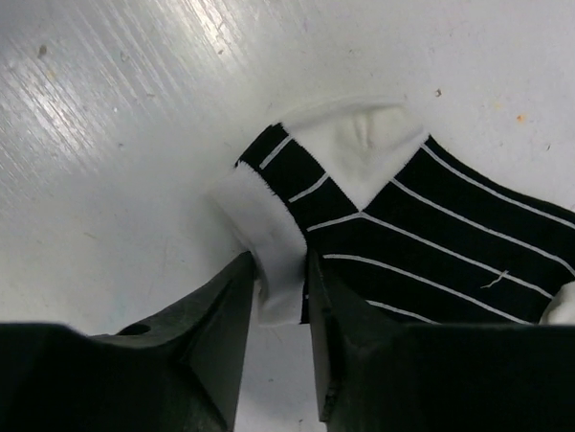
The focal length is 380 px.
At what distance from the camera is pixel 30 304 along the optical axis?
5.44 inches

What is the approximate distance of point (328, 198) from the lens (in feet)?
0.473

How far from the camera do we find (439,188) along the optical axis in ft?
0.508

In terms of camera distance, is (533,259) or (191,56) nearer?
(191,56)

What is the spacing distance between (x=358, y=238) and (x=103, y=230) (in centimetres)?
9.6

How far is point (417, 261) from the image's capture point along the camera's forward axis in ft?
0.519

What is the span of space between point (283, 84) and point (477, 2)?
0.280 feet

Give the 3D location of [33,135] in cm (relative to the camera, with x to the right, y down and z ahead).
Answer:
(-8.4, -2.7, 12.5)

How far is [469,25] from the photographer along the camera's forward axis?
0.148m

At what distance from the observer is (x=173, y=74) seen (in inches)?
5.09

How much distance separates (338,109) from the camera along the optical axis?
14.3 centimetres

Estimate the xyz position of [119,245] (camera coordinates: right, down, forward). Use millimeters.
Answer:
(-62, 11, 140)

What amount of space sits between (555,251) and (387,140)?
10.1 centimetres

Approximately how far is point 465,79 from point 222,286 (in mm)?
129

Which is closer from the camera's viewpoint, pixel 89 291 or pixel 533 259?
pixel 89 291

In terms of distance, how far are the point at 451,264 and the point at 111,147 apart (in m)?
0.143

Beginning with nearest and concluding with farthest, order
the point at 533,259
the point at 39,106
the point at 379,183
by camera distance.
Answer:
1. the point at 39,106
2. the point at 379,183
3. the point at 533,259

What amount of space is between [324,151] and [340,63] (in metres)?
0.034

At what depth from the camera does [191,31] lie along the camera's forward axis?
127 mm

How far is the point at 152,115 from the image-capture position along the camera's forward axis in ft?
0.430

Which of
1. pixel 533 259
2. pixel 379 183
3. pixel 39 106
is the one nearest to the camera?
pixel 39 106

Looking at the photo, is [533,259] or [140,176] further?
[533,259]

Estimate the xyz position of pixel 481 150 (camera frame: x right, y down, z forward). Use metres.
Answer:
(0.086, -0.029, 0.164)
